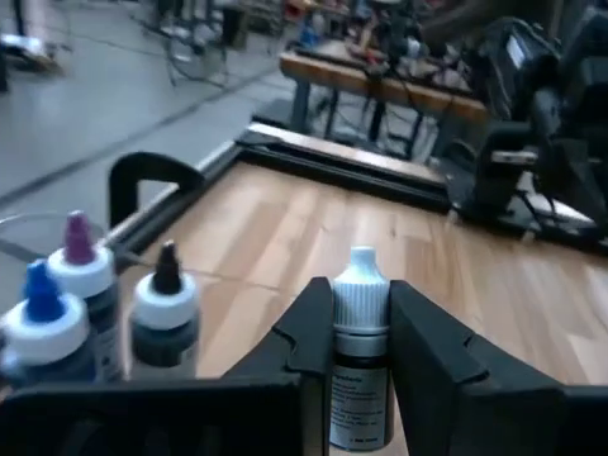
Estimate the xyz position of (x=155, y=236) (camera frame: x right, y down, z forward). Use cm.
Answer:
(-14.6, 0.8, 41.5)

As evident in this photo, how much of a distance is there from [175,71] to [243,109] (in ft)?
2.88

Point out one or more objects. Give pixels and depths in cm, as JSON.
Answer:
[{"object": "purple cap", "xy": [82, 259], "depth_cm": 19.6}, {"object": "white cap", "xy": [357, 348], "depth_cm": 9.5}, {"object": "blue cap", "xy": [43, 316], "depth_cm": 16.3}, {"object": "black cap", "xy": [166, 274], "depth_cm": 19.4}]

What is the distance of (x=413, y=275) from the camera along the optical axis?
1.453 feet

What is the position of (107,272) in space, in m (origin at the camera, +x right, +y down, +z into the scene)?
(-0.094, 0.022, 0.203)

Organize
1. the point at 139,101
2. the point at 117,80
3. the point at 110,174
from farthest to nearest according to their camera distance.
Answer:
1. the point at 117,80
2. the point at 139,101
3. the point at 110,174

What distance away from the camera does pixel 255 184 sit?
57.4cm

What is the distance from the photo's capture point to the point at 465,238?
0.54m

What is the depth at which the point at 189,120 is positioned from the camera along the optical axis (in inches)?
114.33

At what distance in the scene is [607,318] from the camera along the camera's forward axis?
0.43m

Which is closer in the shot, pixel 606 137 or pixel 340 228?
pixel 606 137

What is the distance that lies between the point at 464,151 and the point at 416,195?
13.5 cm

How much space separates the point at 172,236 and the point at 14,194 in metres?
1.82

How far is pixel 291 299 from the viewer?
1.225ft

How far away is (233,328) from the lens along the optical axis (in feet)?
1.08

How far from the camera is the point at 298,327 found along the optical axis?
0.08 metres

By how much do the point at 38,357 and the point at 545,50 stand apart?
0.53 metres

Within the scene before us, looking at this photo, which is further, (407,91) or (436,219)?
(407,91)
